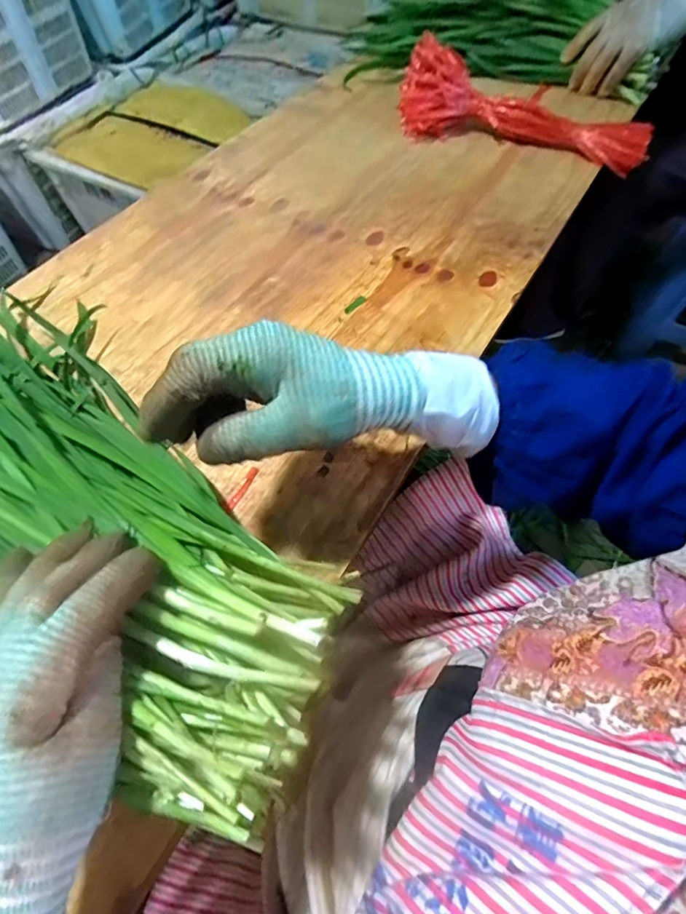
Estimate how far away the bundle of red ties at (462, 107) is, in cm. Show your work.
Edge pixels: (405, 70), (638, 166)
Physical span ≈ 31.7 cm
Span in the image = sqrt((638 - 405)^2 + (166 - 70)^2) = 252 px
Focal length ≈ 460 px
Distance from the camera = focal length * physical span / span in the image = 460 * 31.7 / 252 = 57.9 cm
